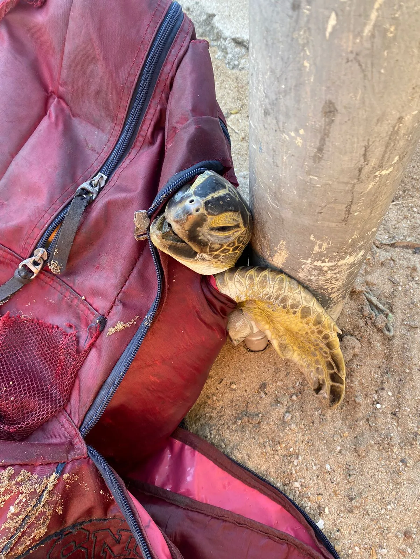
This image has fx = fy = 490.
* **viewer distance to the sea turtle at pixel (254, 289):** 18 in.
